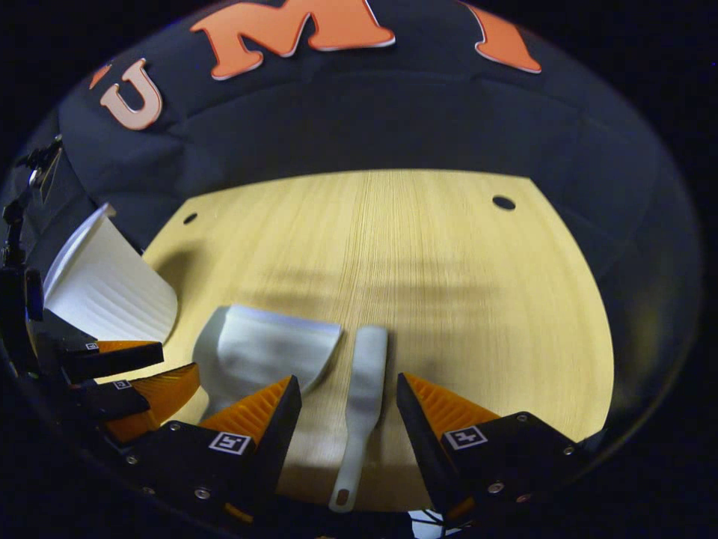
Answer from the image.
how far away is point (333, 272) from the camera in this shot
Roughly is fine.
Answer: Estimated at 36 centimetres.
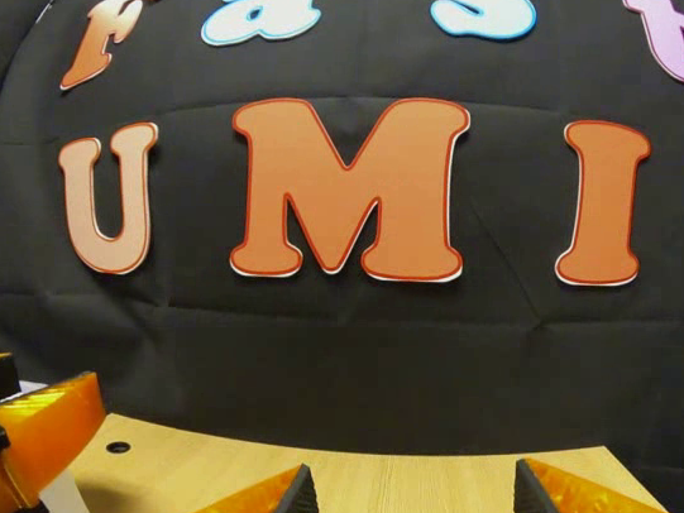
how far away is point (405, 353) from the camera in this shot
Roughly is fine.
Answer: Estimated at 60 centimetres.
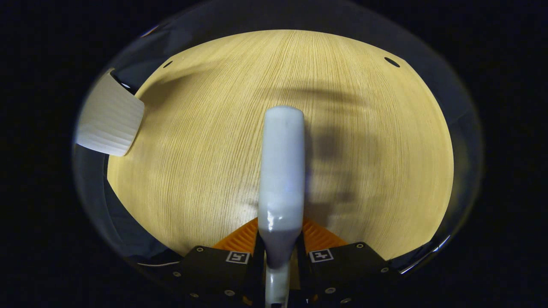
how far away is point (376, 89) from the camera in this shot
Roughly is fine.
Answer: Estimated at 16 centimetres.
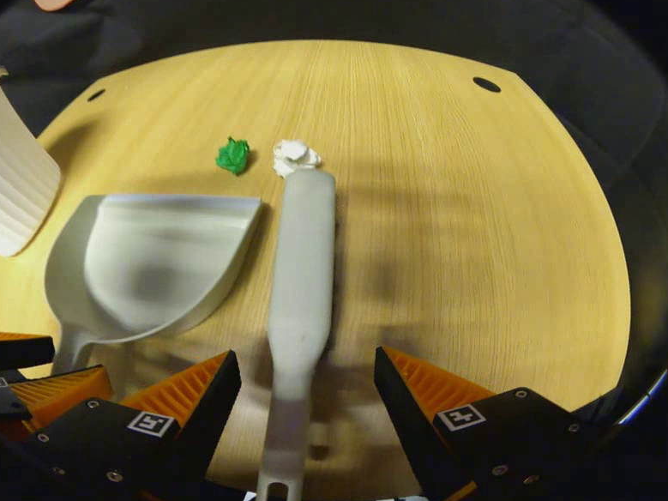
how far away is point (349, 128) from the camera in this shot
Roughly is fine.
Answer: Estimated at 27 centimetres.
